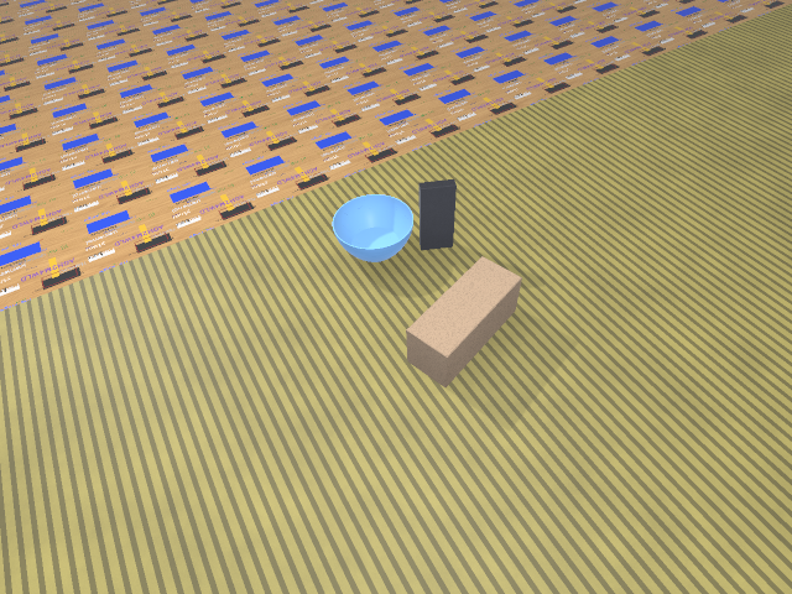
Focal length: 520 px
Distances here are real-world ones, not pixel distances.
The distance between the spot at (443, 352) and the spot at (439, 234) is 175 millimeters.
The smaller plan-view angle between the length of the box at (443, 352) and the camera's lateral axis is 49°.
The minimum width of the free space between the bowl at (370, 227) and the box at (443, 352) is 82 millimeters.
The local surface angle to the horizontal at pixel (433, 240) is 90°.
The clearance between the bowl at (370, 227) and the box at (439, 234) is 6 millimeters.
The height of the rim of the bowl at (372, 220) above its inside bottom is 34 millimeters.
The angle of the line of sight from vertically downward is 40°.
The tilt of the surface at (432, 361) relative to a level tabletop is 90°.
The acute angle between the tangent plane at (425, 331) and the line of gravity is 90°.
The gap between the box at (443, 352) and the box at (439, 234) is 67 millimeters.
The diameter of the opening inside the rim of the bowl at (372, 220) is 84 millimeters.
